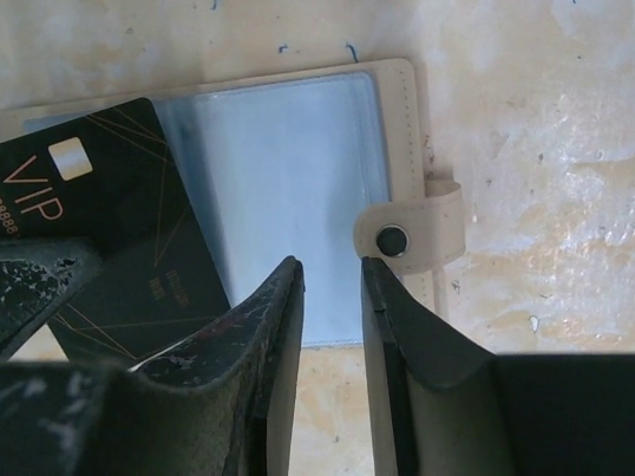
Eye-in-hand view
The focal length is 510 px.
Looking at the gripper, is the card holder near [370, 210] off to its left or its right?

Right.

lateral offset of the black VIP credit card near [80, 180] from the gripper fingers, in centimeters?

7.6 centimeters to the left.

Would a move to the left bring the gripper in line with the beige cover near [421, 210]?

No.

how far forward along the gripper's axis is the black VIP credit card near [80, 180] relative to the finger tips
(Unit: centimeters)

2.1 centimeters.

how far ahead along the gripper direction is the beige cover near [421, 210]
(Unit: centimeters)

1.1 centimeters.

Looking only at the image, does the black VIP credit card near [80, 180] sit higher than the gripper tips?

Yes.

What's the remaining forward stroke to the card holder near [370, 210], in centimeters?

1.3 centimeters.

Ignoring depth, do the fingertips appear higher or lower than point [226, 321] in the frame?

Higher.

